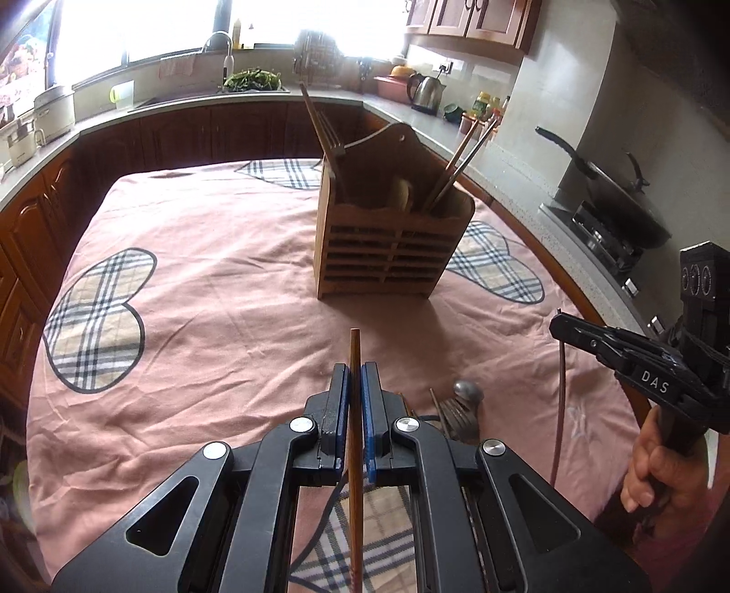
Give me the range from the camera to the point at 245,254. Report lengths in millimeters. 327
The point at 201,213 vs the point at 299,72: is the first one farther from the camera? no
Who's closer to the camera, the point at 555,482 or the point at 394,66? point at 555,482
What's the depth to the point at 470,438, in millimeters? 222
